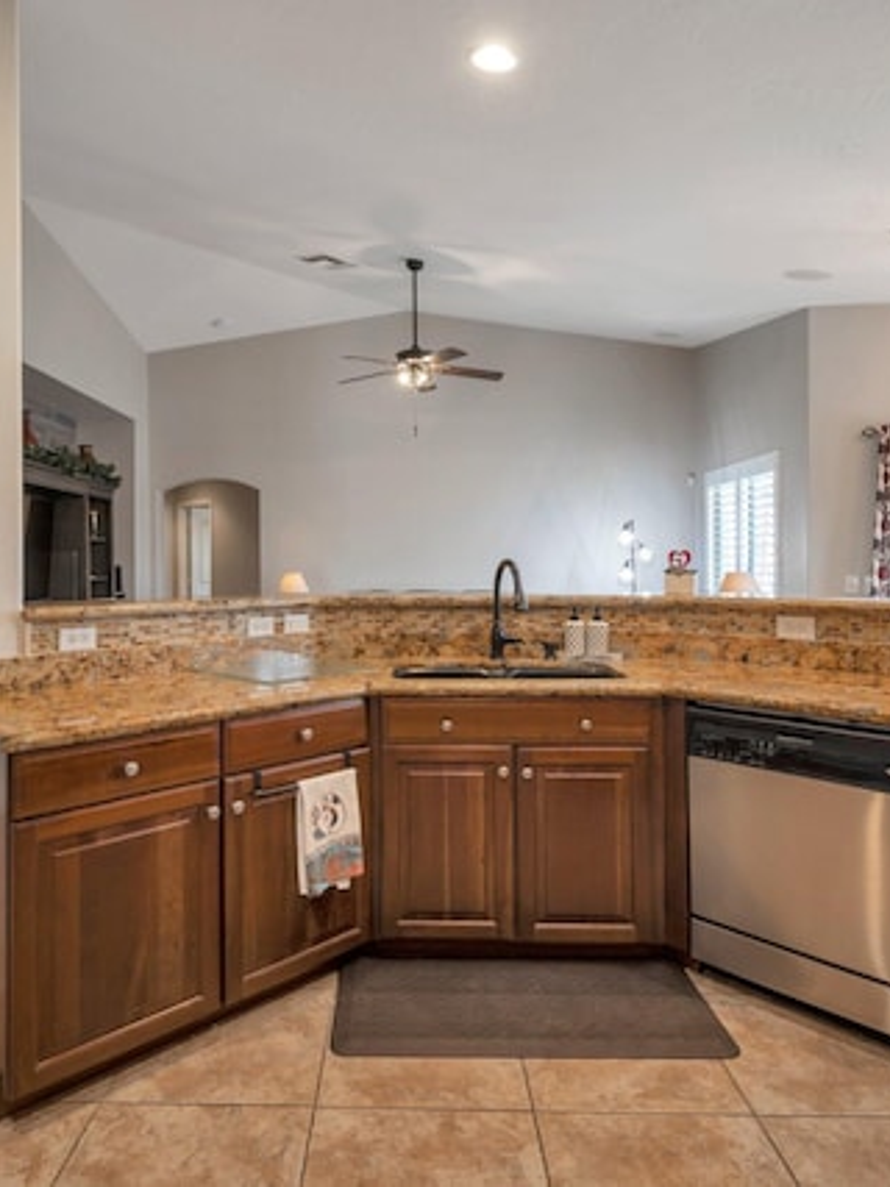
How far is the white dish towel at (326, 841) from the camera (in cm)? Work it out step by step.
Edges: (325, 773), (332, 890)
True size ~ 33.1 cm
Apparent size = sqrt((332 - 325)**2 + (890 - 773)**2) = 117 px
Focal length ~ 810 px
Distance from the camera = focal length * true size / apparent size = 810 * 33.1 / 117 = 229.2 cm
